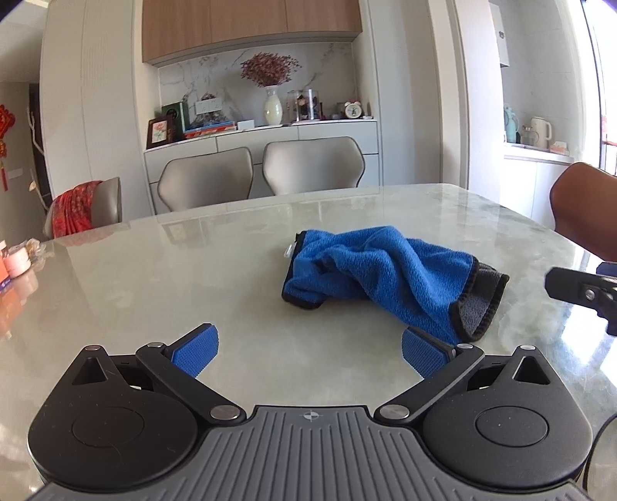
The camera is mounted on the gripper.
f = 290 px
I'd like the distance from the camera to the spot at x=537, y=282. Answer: Looks like 27.6 centimetres.
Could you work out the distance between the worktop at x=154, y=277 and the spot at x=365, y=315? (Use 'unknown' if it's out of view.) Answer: About 30.1 centimetres apart.
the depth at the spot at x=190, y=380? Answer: Its depth is about 7.6 centimetres.
